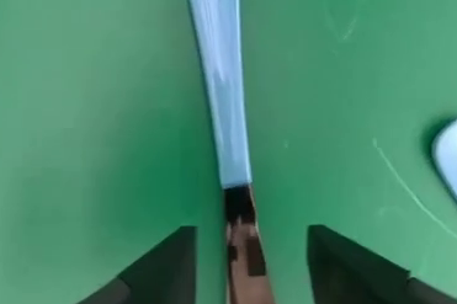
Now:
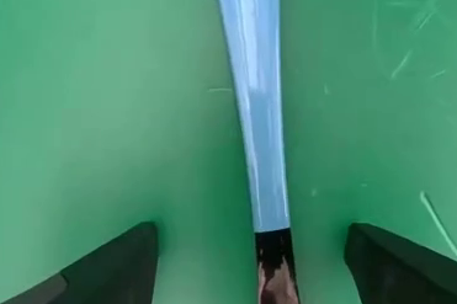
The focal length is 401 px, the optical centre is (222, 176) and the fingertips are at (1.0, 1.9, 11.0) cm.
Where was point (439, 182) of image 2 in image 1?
[383, 127]
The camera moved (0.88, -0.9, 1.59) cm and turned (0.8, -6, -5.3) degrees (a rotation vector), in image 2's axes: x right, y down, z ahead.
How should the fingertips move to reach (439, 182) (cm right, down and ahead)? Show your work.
Match in image 1: (383, 127)
Lens distortion: small
Without the rotation = (383, 127) rotated by (-0.8, 6, 5.3) degrees = (438, 148)
Shift in y = 148 − 182 = -34 px
Pixels from centre = 148 − 176 = -28 px
Depth = (focal length × move down − pixels from centre × move ahead) / shift = (401 × (-0.9) − (-28) × 1.59) / (-34) = (-360.9 − (-44.52)) / (-34) = -316.38 / (-34) = 9.3 cm
Right of the camera = (x − centre x) × depth / focal length = (439 − 222) × 9.3 / 401 = 5.0 cm
Down from the camera = (y − centre y) × depth / focal length = (182 − 176) × 9.3 / 401 = 0.1 cm
Offset = (right, down, depth) − fingertips = (5.0, 0.1, 9.3) − (1.0, 1.9, 11.0) = (4.0, -1.8, -1.7) cm
Would closing now pinch that exact spot? no
